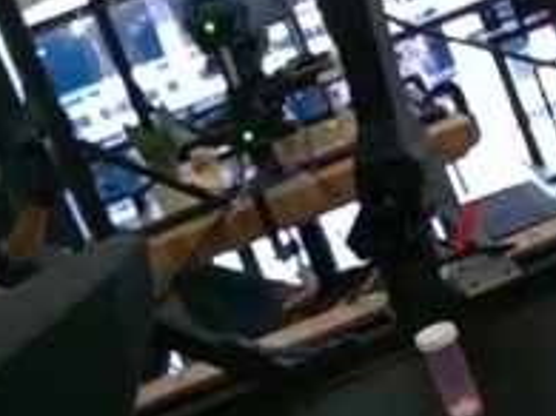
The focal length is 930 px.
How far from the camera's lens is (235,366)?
0.804 meters

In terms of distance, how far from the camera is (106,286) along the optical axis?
0.321ft

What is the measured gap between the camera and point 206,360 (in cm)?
81.8

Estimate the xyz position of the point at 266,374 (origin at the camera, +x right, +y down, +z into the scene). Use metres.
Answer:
(-0.007, 0.137, 0.792)

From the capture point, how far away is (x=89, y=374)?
0.095m

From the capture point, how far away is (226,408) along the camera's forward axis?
797 millimetres

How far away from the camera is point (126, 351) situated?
10.3 cm

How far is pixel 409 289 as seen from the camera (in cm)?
77.6

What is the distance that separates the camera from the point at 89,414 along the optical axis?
96mm

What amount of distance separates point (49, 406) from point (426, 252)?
69.7 cm

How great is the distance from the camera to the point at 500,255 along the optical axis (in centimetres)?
80.7

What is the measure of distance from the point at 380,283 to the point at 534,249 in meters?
0.154

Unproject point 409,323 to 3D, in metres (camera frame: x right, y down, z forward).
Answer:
(0.110, 0.096, 0.776)

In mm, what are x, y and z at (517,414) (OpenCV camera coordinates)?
(151, 130, 580)

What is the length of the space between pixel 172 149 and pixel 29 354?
2125mm
